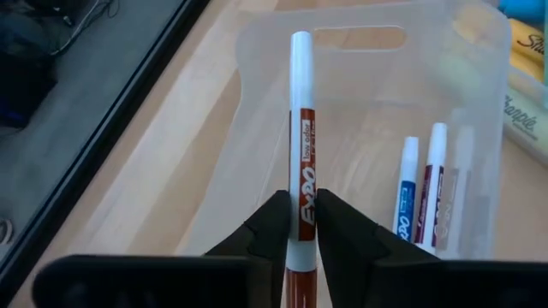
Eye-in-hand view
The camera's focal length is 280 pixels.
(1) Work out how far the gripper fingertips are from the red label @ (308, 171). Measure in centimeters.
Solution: About 1.5 centimeters.
